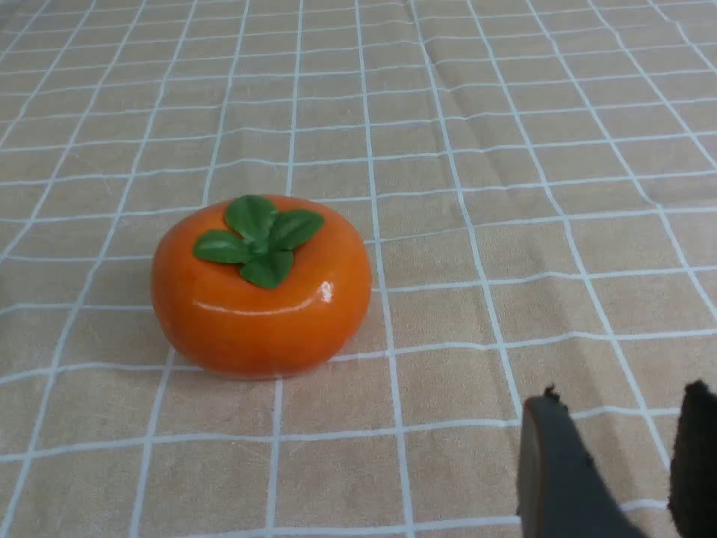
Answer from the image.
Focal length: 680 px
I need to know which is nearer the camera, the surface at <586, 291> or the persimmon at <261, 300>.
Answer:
the persimmon at <261, 300>
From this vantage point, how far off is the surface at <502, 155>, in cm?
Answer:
40.9 centimeters
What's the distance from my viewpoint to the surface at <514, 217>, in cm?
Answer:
36.3 centimeters
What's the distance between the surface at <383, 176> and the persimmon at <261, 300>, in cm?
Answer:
17.0 centimeters
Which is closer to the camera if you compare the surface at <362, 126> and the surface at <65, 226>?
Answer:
the surface at <65, 226>
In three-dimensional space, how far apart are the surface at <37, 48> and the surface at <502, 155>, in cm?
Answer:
40.5 centimeters
